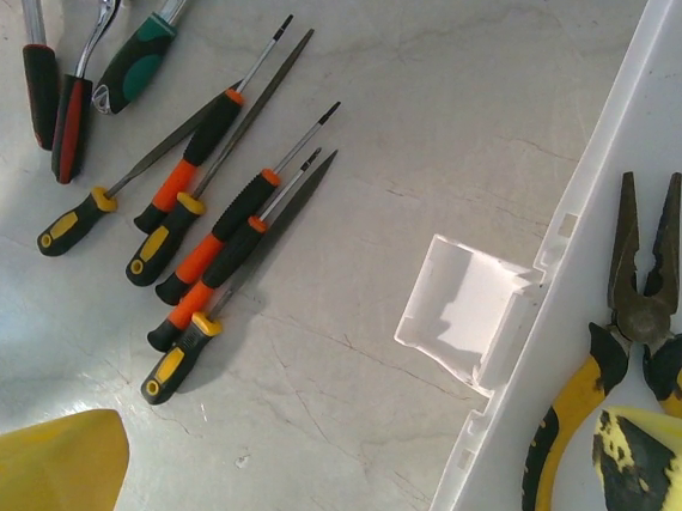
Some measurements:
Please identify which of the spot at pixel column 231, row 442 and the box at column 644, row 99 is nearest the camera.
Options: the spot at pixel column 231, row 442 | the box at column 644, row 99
the box at column 644, row 99
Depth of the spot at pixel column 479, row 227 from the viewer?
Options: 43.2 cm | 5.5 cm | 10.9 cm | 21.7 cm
21.7 cm
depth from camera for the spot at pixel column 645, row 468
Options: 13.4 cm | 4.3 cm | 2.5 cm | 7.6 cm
7.6 cm
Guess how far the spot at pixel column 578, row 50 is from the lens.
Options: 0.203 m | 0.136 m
0.203 m
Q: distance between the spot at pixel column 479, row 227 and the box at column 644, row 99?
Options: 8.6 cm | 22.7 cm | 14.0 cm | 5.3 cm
8.6 cm
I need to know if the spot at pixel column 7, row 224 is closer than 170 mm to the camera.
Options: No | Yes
No
